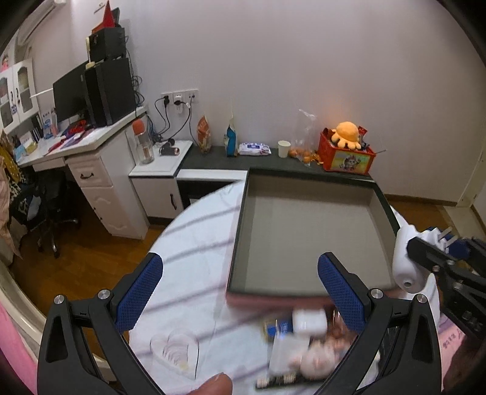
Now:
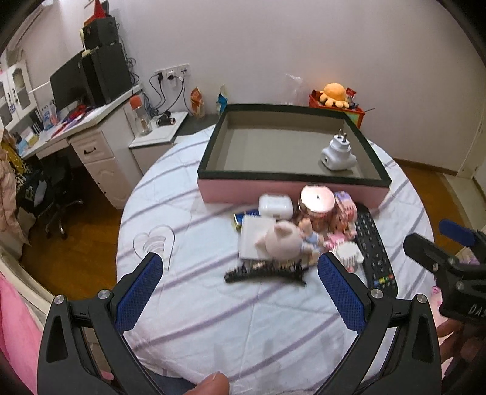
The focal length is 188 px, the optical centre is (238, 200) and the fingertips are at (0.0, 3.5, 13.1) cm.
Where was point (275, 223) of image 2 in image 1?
[309, 344]
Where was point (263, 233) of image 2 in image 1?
[298, 356]
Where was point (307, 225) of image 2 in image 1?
[341, 348]
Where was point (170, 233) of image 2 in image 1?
[193, 343]
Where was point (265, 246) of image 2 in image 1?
[300, 369]
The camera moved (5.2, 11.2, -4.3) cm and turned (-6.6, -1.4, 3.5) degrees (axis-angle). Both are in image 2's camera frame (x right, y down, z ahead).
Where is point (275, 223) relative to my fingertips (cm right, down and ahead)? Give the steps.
Same point in image 1: (309, 344)
Lens distortion: too large to triangulate
Depth ≈ 21.9 cm
Right of the camera = (x - centre x) · depth / focal length = (275 - 238) · 21.9 / 188 = 4.3 cm
Down from the camera = (y - centre y) · depth / focal length = (223 - 200) · 21.9 / 188 = 2.7 cm
From the fingertips = (right, down, depth) - fingertips = (4.3, 2.7, 21.9) - (0.0, 3.5, 13.1) = (4.3, -0.8, 8.8) cm
Between the fingers? no
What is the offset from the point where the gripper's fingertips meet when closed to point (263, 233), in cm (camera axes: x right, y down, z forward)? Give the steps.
Same point in image 1: (298, 356)
Lens distortion: too large to triangulate
Depth ≈ 21.3 cm
Right of the camera = (x - centre x) · depth / focal length = (263 - 238) · 21.3 / 188 = 2.8 cm
Down from the camera = (y - centre y) · depth / focal length = (233 - 200) · 21.3 / 188 = 3.7 cm
From the fingertips = (right, down, depth) - fingertips = (2.8, 3.7, 21.3) - (0.0, 3.5, 13.1) = (2.8, 0.2, 8.2) cm
Between the fingers? no
